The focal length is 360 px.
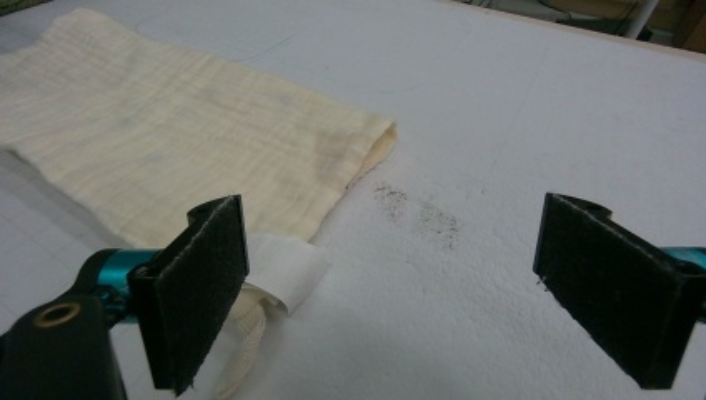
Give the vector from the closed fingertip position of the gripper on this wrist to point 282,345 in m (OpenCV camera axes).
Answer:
(-0.036, 0.050, 0.026)

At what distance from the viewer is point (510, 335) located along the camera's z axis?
14.2 cm

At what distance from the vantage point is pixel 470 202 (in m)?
0.191

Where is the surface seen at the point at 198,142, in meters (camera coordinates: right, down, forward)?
(-0.094, -0.035, 0.221)

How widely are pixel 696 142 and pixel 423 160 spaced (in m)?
0.179

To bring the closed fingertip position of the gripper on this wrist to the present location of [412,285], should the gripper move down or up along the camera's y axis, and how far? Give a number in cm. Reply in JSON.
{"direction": "down", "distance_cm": 3.1}

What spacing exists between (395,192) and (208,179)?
102mm

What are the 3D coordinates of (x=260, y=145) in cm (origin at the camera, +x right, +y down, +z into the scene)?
(-5.5, -3.2, 21.6)

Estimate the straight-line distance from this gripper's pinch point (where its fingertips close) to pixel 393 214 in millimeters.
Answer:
74

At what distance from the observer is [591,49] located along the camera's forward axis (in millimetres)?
319

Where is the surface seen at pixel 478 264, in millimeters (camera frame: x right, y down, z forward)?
(57, 30, 165)

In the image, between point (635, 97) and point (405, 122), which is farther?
point (635, 97)

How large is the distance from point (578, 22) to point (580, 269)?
2.374 m

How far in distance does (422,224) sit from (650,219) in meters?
0.119

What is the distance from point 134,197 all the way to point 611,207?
0.249m

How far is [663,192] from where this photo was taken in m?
0.198

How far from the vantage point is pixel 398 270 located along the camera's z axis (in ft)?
0.532

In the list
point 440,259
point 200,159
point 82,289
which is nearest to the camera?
point 82,289

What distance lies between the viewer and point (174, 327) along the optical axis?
67 mm

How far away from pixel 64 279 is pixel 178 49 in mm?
194

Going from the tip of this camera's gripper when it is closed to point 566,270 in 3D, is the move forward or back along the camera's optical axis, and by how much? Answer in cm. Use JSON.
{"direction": "back", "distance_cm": 2.6}

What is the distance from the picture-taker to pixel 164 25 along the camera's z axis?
341mm

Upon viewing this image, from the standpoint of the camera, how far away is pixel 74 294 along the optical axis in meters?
0.069

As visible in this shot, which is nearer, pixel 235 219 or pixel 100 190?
pixel 235 219

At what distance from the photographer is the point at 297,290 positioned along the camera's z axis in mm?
146

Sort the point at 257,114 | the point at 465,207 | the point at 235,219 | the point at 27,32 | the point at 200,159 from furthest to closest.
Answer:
1. the point at 27,32
2. the point at 257,114
3. the point at 200,159
4. the point at 465,207
5. the point at 235,219
